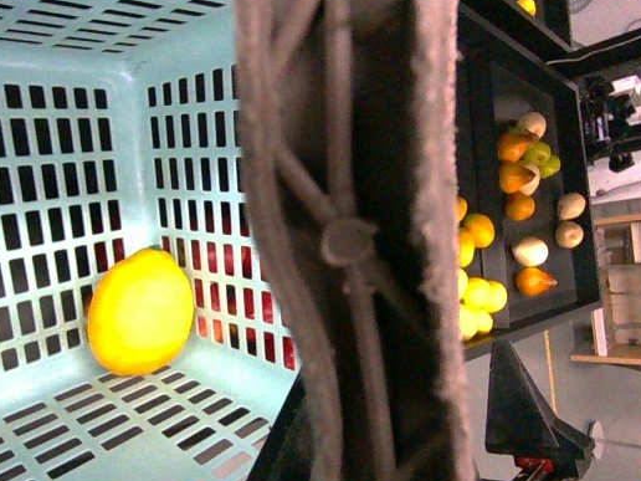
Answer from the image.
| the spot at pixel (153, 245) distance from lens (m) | 0.35 |
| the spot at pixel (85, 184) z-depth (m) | 0.31 |
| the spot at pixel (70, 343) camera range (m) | 0.31 |
